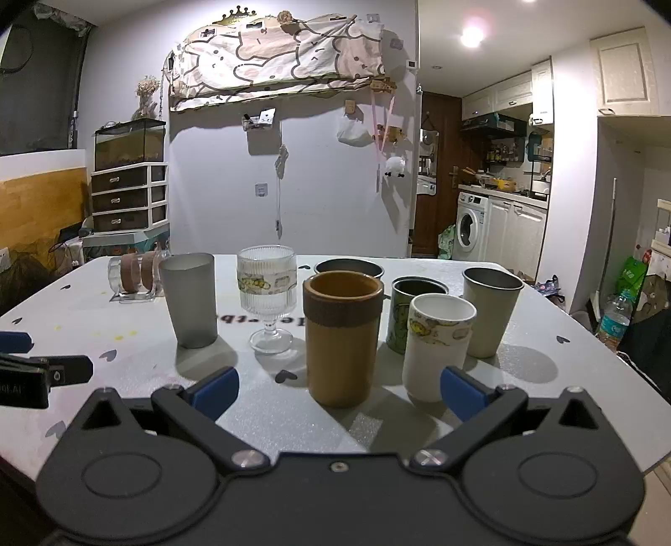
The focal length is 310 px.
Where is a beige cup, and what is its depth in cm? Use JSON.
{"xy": [492, 290], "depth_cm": 33.4}
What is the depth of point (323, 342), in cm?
27.2
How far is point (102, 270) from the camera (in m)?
0.644
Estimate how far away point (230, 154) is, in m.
1.228
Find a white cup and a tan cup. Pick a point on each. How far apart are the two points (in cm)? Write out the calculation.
White cup: pixel (441, 321), depth ~ 25.7 cm
Tan cup: pixel (341, 302), depth ~ 25.1 cm
Gap across the image ~ 8.8 cm
Depth gap = 25.7 - 25.1 = 0.6 cm
Straight-line distance = sqrt(gap across the image**2 + depth gap**2) = sqrt(8.8**2 + 0.6**2) = 8.8 cm
